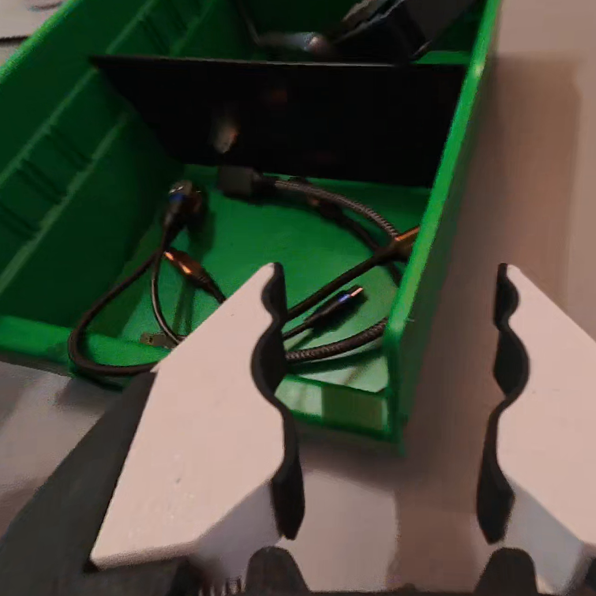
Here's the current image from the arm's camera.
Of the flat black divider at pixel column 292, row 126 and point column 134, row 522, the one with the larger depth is the flat black divider at pixel column 292, row 126.
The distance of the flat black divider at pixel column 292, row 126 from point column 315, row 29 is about 143 mm.
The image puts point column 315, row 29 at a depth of 348 mm.
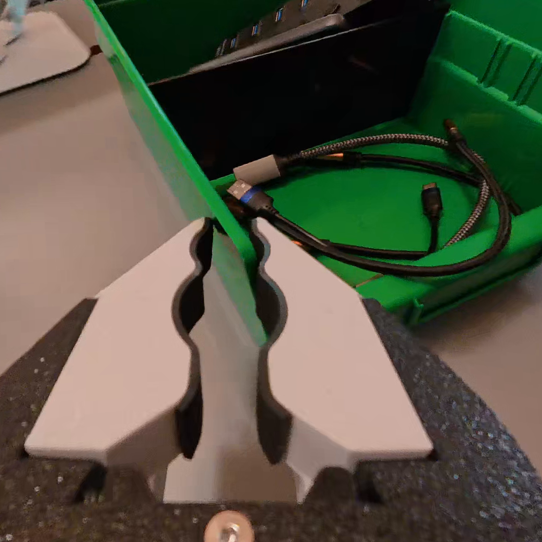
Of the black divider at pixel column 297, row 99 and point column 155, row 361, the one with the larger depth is the black divider at pixel column 297, row 99.
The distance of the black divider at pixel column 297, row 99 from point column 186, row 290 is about 189 mm.
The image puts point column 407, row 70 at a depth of 272 mm.
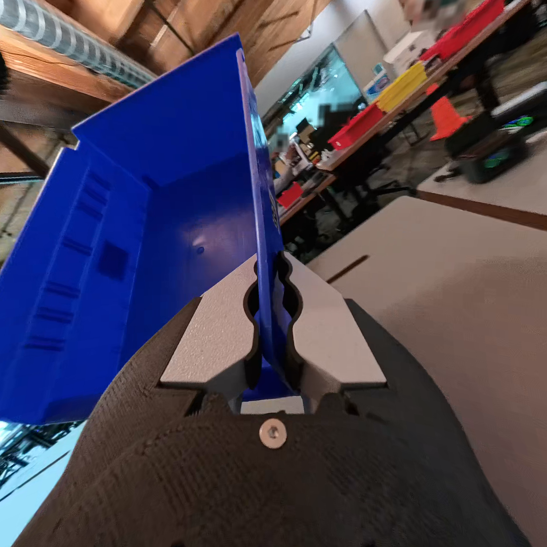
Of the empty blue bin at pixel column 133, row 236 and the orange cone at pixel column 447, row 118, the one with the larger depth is the orange cone.
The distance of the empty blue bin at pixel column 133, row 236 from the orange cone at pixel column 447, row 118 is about 3523 mm.
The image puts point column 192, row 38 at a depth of 3290 mm.
